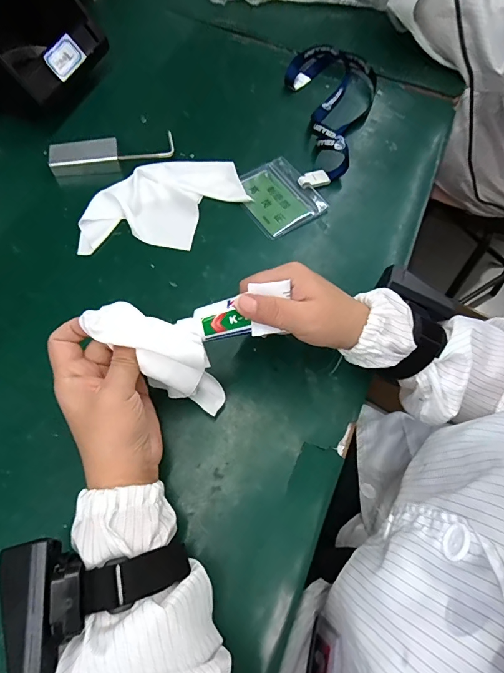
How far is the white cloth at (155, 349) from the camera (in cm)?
30.4
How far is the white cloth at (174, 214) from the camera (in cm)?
43.3
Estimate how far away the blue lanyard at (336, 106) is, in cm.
50.3
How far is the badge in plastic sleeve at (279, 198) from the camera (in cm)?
45.4
